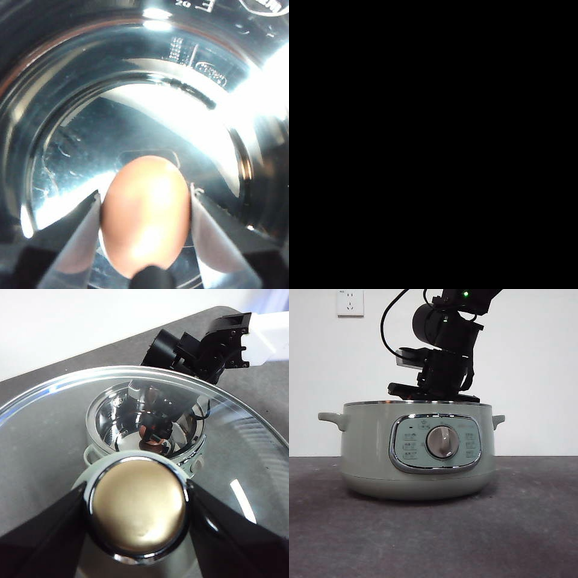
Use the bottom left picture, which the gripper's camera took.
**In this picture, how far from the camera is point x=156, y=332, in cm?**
100.5 centimetres

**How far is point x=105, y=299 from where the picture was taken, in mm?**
829 millimetres

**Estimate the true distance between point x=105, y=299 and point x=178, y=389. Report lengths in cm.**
71.5 centimetres

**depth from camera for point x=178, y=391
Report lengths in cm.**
23.5 centimetres

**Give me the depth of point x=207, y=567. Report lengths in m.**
0.099 metres

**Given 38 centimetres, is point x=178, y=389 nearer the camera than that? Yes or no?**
Yes

